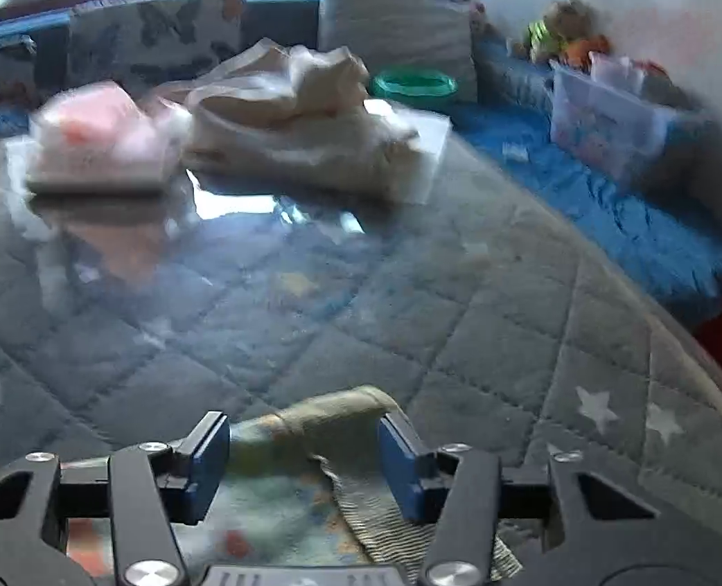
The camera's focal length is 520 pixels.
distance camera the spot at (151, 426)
Depth: 18.2 centimetres.
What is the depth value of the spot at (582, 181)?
121.5 centimetres from the camera.
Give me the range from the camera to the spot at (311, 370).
About 21.7 centimetres.
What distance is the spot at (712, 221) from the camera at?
The spot at (712, 221) sits about 113.4 centimetres away.
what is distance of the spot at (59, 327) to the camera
Close to 22.0 centimetres.
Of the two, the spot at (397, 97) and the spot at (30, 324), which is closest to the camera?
The spot at (30, 324) sits closer.
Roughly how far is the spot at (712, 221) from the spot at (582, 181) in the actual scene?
approx 39.5 centimetres
